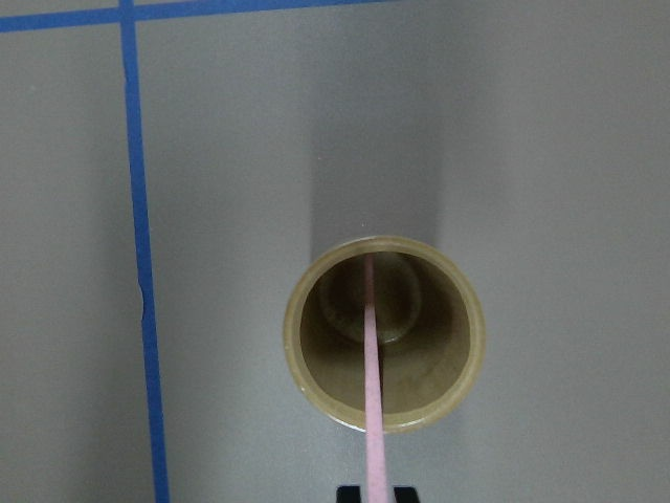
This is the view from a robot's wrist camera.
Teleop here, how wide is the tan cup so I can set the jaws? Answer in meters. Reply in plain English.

roughly 0.083 meters

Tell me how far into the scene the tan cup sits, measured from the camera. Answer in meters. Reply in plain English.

Looks like 0.281 meters.

